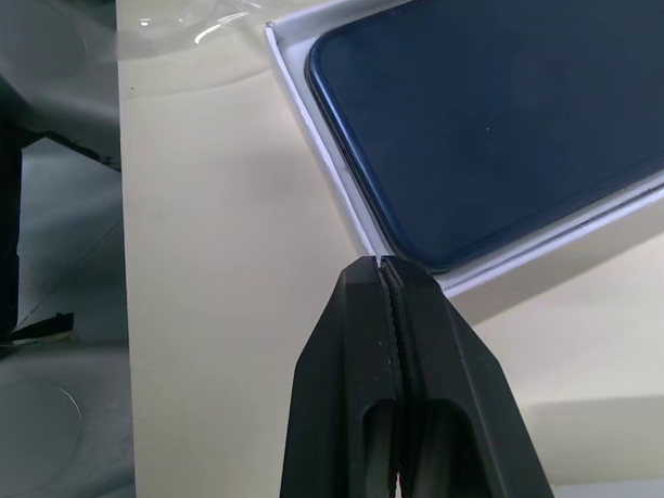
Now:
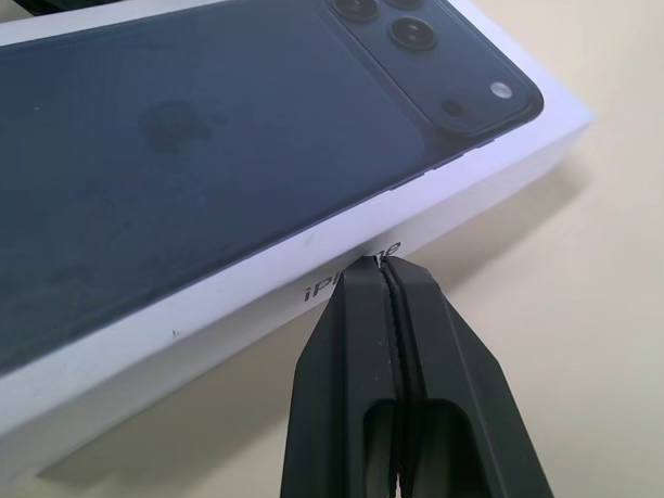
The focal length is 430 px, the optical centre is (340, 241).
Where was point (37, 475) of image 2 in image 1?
hidden
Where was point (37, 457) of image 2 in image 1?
hidden
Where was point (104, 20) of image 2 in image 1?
out of view
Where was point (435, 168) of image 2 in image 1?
out of view
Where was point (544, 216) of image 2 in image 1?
out of view
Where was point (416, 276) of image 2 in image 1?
on the gripper
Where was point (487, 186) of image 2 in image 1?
out of view
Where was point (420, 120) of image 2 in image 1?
out of view
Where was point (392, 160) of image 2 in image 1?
out of view
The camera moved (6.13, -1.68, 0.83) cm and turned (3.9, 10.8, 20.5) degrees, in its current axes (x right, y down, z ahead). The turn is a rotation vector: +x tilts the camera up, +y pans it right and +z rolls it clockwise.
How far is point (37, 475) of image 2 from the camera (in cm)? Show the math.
Same point in image 1: hidden, so can't triangulate
Depth ≈ 9.7 cm
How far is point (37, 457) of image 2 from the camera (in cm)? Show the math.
Same point in image 1: hidden, so can't triangulate
Depth ≈ 8.4 cm
